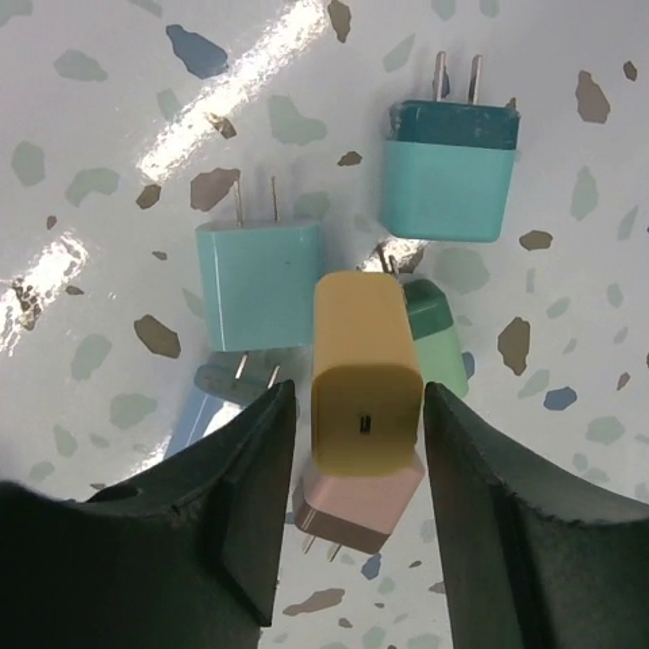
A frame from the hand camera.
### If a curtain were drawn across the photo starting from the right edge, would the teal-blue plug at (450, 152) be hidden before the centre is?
yes

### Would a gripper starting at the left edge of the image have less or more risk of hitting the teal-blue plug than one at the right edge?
less

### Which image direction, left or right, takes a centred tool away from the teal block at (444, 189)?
left

